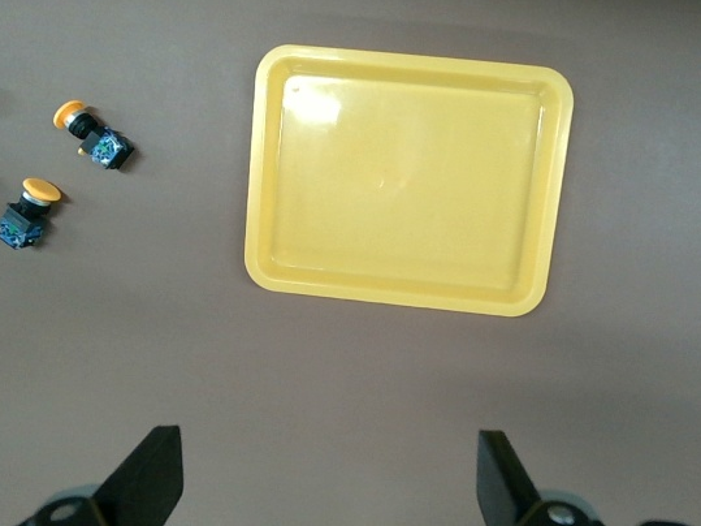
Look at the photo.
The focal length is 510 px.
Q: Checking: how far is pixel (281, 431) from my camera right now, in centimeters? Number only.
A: 62.3
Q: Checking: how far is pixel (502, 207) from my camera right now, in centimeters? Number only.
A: 55.9
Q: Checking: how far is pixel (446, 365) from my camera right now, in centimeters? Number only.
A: 59.0
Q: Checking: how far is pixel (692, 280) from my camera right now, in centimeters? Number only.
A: 54.9
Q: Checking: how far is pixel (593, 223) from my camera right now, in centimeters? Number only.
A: 55.1
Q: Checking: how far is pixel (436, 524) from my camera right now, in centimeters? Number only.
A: 62.2
